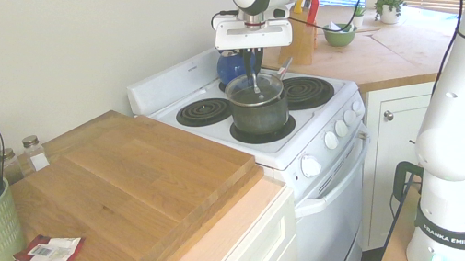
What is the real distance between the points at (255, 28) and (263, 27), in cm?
2.1
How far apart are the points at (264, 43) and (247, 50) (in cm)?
4.8
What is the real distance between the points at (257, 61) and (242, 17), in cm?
13.5
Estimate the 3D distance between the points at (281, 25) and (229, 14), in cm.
13.2
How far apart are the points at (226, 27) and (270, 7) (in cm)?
17.3
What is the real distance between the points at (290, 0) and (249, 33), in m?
0.16
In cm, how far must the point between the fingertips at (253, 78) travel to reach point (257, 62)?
5.6
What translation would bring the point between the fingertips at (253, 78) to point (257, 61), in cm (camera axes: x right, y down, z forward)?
1.0, -4.6, -3.4
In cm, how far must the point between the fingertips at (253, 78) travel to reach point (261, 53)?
8.0
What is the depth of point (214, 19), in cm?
90.8
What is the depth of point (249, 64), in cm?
97.2
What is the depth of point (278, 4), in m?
0.78
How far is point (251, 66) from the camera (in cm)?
97.6
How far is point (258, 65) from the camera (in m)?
0.98
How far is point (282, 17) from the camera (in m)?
0.91
